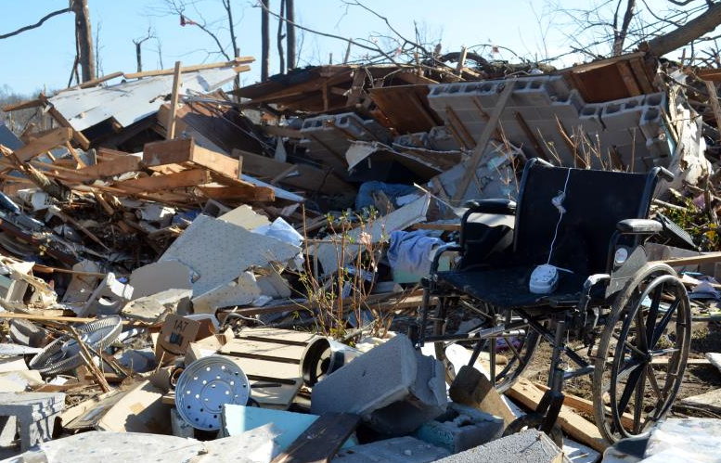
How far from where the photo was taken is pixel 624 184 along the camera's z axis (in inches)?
152

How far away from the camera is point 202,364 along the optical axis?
12.0 feet

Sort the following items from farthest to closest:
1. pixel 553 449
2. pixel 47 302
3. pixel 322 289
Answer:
pixel 47 302 → pixel 322 289 → pixel 553 449

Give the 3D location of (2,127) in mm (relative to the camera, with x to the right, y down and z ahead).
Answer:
(-5506, -1598, 11992)

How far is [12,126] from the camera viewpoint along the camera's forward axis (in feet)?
63.6

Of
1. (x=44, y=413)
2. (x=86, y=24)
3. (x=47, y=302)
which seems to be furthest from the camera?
(x=86, y=24)

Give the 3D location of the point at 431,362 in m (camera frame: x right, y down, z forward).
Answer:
(0.32, 0.59, 3.54)

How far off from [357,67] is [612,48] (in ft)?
12.3

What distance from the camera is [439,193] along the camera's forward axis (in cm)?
906

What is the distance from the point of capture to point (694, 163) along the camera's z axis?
8266mm

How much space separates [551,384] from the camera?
11.1 ft

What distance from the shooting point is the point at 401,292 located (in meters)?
6.60

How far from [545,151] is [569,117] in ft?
1.90

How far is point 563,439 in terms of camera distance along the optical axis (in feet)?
12.6

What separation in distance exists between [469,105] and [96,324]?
5.06m

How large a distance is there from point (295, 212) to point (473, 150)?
221 cm

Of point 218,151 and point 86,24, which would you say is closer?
point 218,151

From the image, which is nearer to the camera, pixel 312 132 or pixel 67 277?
pixel 67 277

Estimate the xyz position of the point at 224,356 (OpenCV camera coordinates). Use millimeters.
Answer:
(-676, 621, 3865)

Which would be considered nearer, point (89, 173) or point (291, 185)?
point (89, 173)

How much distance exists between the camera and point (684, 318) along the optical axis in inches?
154

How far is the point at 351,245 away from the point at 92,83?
332 inches

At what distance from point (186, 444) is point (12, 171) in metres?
7.89
